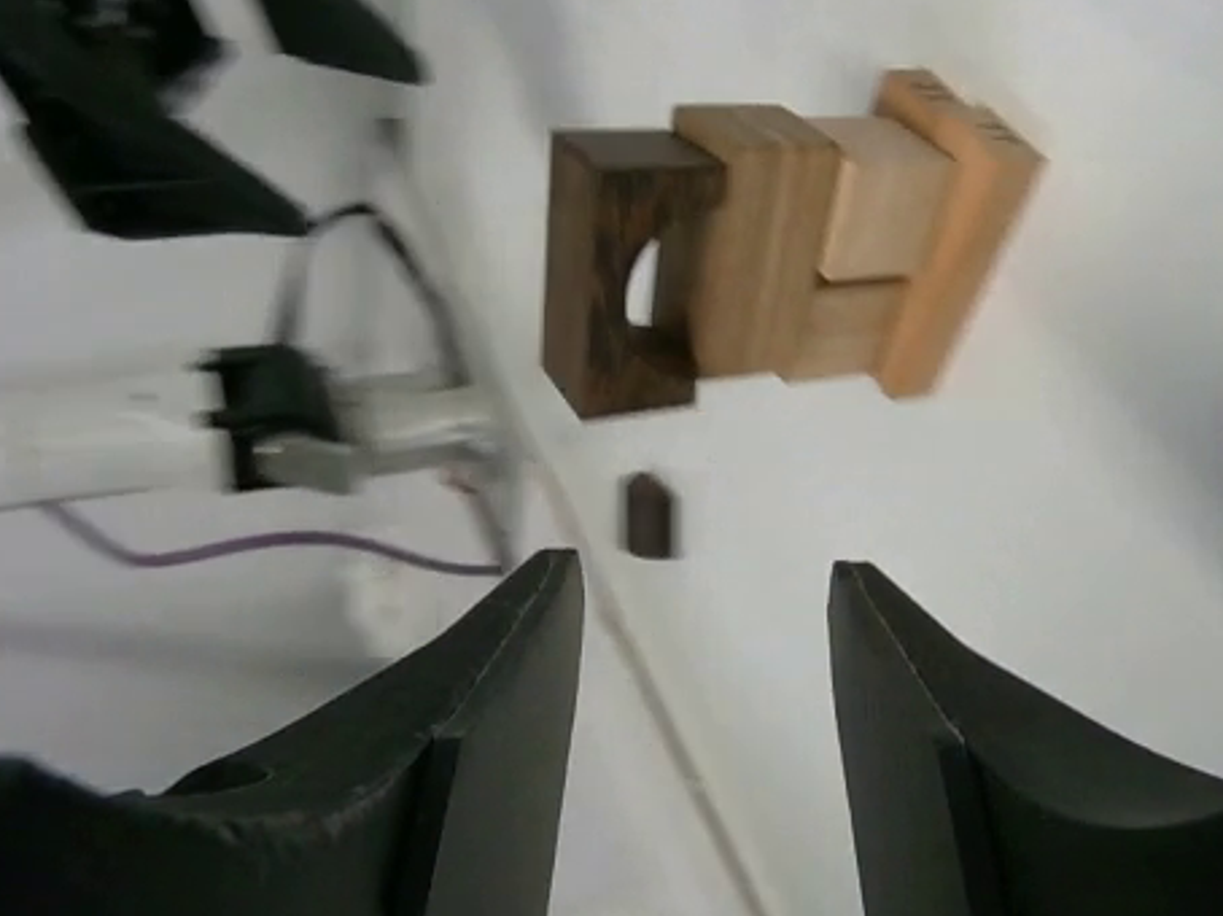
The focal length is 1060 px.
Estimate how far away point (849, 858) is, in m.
0.366
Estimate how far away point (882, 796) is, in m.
0.097
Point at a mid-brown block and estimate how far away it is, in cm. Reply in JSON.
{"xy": [631, 189], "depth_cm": 22.0}
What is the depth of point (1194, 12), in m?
0.203
